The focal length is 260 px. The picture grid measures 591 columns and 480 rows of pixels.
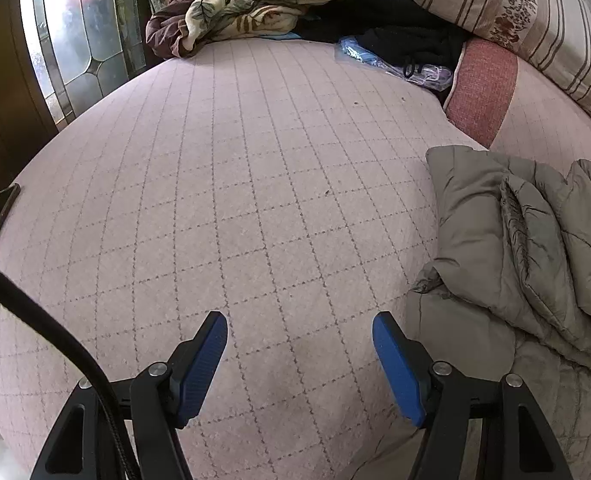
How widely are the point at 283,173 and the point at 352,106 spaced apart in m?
0.172

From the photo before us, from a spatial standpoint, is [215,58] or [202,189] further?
[215,58]

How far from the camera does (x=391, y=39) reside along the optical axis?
0.388 m

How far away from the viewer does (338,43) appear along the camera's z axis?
1.456 feet

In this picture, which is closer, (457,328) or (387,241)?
(457,328)

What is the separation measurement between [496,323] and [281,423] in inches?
6.31

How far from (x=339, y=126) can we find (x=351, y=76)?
0.515ft

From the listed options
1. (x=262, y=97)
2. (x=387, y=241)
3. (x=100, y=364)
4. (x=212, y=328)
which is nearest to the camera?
(x=212, y=328)

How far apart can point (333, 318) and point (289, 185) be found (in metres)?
0.123

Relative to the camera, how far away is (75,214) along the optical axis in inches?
7.61

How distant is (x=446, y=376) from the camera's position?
66 millimetres

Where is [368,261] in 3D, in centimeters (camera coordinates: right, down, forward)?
(5.7, 1.7, 20.2)

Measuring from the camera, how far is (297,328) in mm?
167

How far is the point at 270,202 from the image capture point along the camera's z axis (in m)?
0.222

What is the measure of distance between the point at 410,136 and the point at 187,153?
0.281 meters

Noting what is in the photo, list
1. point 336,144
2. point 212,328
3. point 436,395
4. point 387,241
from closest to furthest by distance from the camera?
point 436,395 < point 212,328 < point 387,241 < point 336,144

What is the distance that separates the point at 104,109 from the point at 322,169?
360mm

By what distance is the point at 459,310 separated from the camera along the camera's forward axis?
146 mm

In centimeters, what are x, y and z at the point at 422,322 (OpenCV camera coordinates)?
(8.2, 5.3, 15.1)

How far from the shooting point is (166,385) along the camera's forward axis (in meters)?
0.066

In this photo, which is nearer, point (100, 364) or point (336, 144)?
point (100, 364)

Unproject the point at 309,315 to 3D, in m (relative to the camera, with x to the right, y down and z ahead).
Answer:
(0.009, 0.051, 0.173)

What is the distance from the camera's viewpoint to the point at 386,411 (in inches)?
5.55
